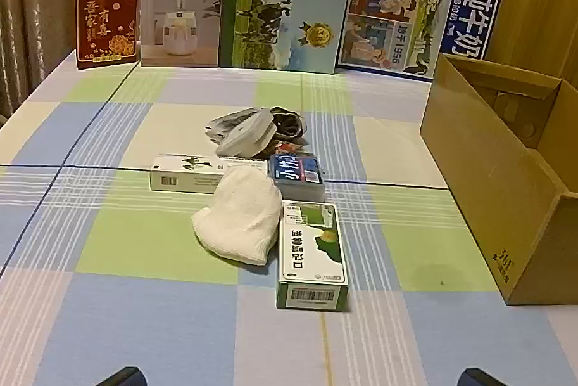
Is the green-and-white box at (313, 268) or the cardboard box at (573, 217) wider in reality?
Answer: the cardboard box
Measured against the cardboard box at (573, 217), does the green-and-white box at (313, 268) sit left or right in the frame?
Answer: left
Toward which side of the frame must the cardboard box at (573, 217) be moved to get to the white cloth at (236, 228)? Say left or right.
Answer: left
